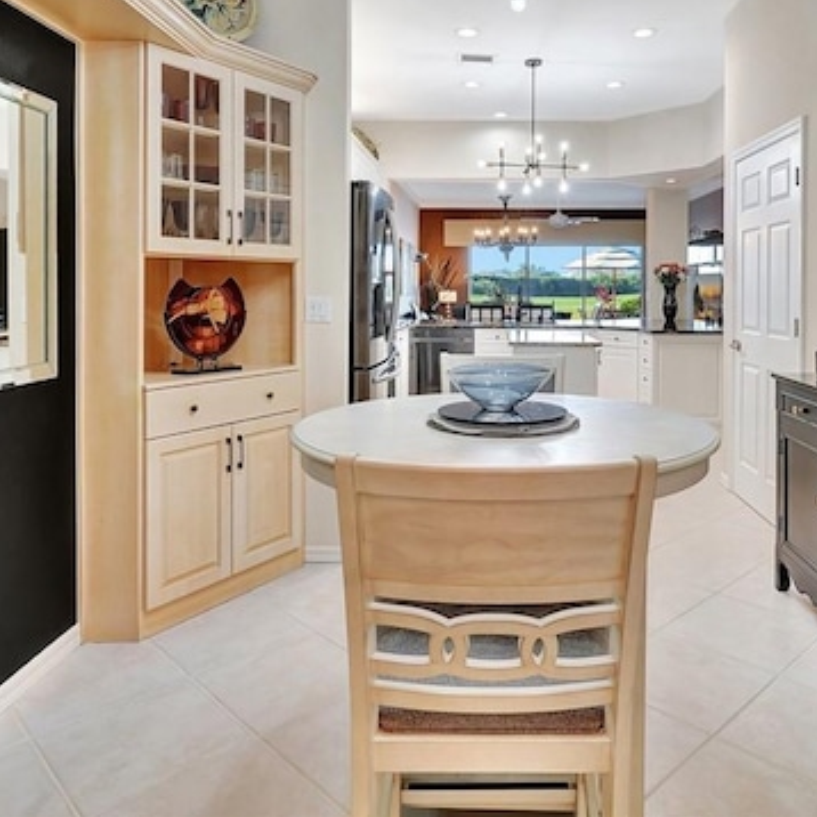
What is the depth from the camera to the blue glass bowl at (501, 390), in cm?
176.6
